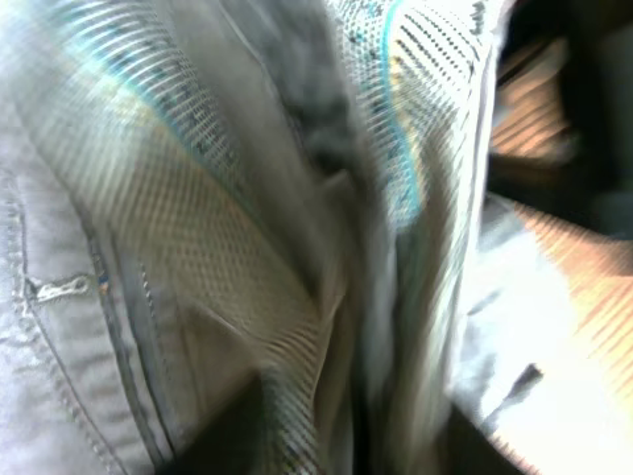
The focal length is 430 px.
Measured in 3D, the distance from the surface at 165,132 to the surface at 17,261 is 8.5 cm.
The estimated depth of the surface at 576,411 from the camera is 25.9 cm.
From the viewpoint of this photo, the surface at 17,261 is 19.3 cm away.
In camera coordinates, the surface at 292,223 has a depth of 20.4 cm.
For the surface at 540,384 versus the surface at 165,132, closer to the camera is the surface at 165,132.
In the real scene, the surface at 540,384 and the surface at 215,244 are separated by 20.5 cm, point to point.
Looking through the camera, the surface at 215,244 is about 20.5 cm away.
